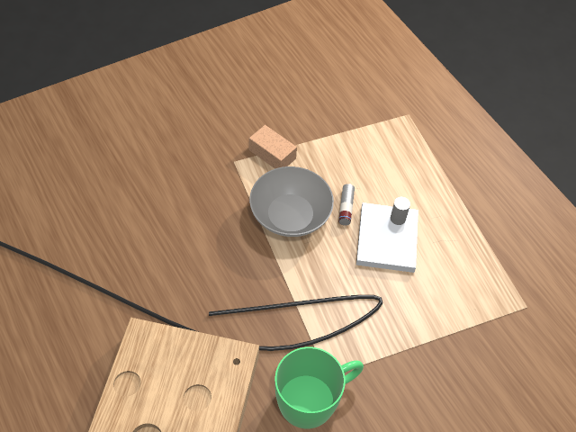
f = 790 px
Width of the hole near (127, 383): 0.03 metres
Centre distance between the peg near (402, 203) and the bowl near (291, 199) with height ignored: 0.16 metres
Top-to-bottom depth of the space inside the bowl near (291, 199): 0.03 metres
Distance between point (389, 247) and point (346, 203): 0.09 metres
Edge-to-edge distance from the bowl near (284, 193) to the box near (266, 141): 0.02 metres
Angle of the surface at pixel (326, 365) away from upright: 4°
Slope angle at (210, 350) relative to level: 0°
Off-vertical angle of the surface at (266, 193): 46°
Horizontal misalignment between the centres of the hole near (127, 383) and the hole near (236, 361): 0.14 metres
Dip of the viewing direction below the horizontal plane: 55°
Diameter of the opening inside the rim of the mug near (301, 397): 0.08 metres
